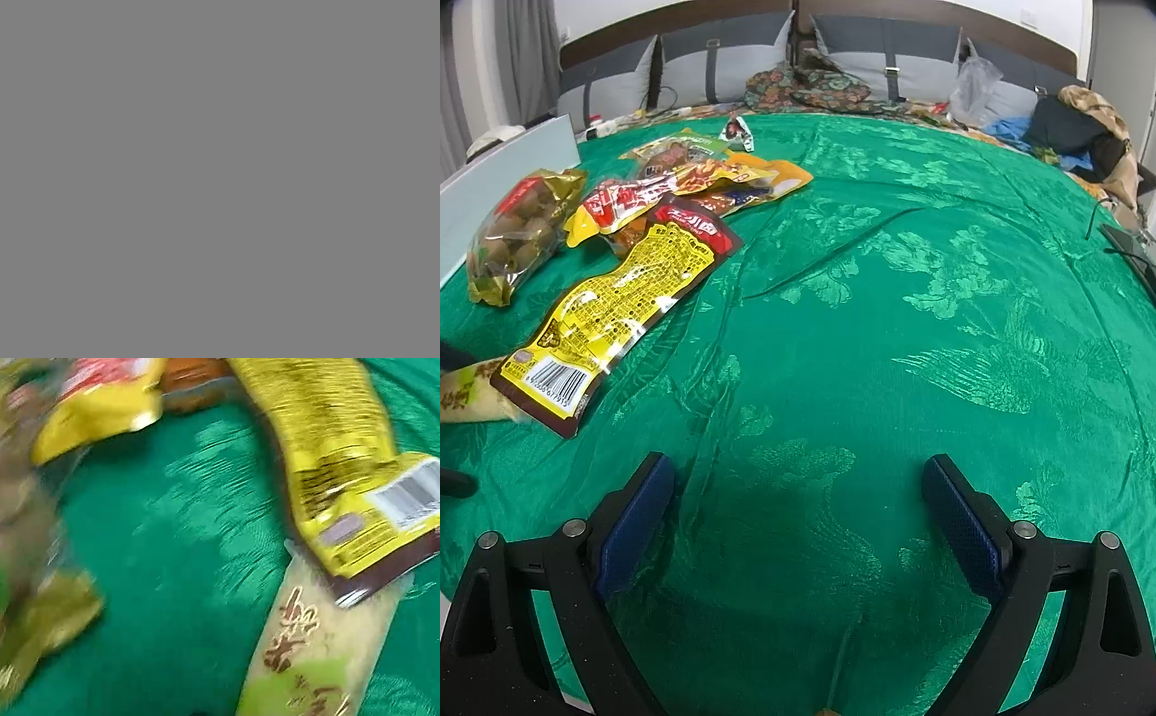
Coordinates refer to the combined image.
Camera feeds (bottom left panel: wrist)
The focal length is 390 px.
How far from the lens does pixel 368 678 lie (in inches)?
4.02

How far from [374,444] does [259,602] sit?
6.8cm

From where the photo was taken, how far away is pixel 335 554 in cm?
11.2

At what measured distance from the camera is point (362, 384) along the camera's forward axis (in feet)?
0.470

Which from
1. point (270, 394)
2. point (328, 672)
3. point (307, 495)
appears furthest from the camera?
point (270, 394)

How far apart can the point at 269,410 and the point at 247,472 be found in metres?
0.026

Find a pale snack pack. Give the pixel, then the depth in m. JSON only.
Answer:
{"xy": [306, 708], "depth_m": 0.100}

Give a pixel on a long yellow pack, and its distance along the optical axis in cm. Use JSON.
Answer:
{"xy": [331, 434], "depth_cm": 13.2}

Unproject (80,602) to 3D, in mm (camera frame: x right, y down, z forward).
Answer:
(-53, 21, 137)

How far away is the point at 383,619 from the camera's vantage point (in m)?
0.106

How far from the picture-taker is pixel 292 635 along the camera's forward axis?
10.8 cm

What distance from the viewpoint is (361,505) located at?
0.117 metres

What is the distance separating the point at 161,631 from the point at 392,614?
0.259 feet

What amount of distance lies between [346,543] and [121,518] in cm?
9.4

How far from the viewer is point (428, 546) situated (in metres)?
0.106

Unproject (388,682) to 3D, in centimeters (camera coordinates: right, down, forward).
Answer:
(5.2, 4.5, 10.6)

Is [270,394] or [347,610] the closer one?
[347,610]

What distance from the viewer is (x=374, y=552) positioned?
0.355ft

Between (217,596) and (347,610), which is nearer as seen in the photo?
(347,610)
